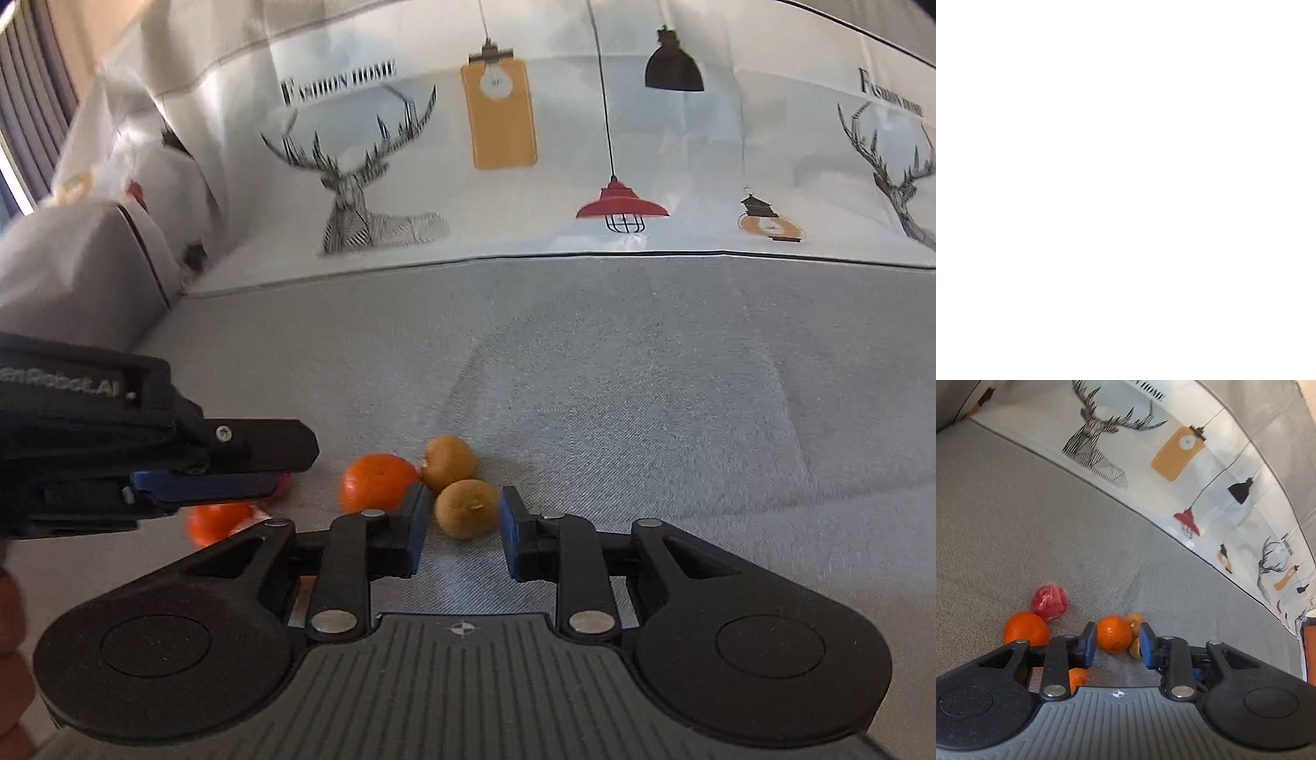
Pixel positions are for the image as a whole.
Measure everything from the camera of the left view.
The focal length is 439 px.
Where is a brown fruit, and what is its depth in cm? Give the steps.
Pixel: (466, 506)
Edge pixels: (466, 479), (466, 541)
Size in the image = 541 - 479 = 62 px
Physical size: about 2.7 cm
Distance from the camera = focal length * physical size / size in the image = 439 * 2.7 / 62 = 19.1 cm
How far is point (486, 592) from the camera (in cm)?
17.2
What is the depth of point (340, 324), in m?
0.31
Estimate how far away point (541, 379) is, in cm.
24.0
